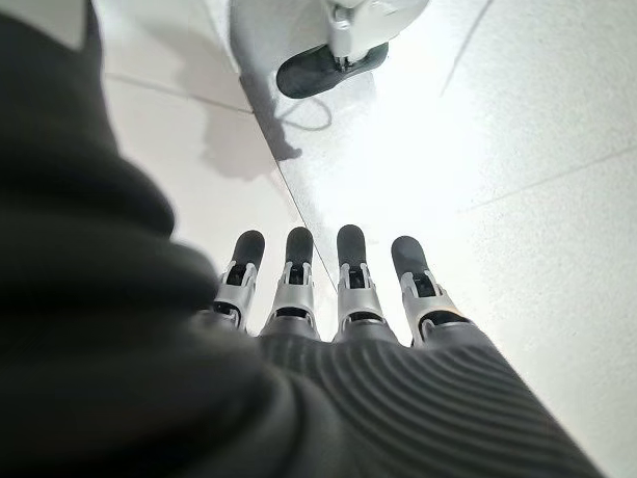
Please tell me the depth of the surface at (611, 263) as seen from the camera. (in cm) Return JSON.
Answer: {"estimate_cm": 52.2}
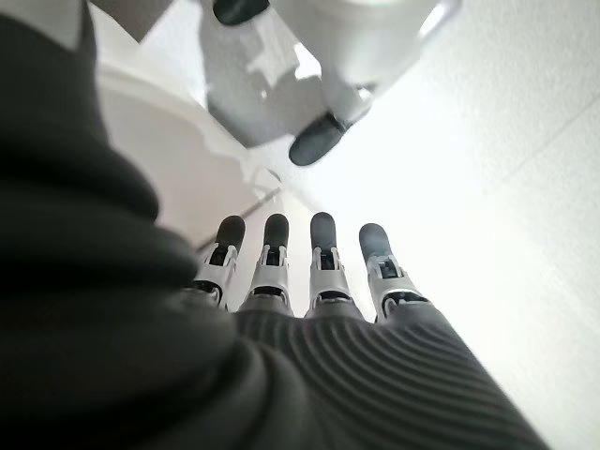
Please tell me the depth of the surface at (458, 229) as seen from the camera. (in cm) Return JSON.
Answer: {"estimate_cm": 49.4}
